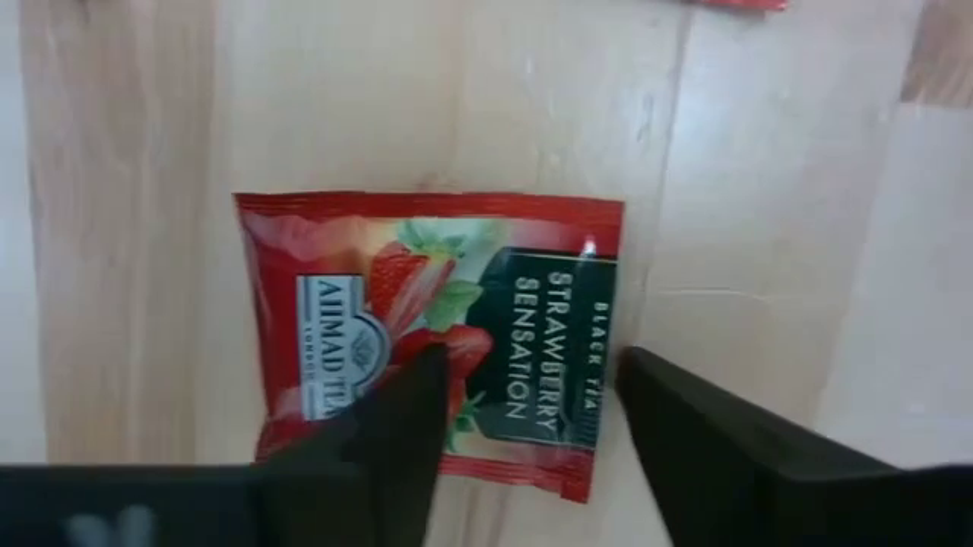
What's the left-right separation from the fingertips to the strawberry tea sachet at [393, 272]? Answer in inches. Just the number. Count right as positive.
-1.1
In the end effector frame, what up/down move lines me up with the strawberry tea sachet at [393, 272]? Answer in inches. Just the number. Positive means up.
1.0
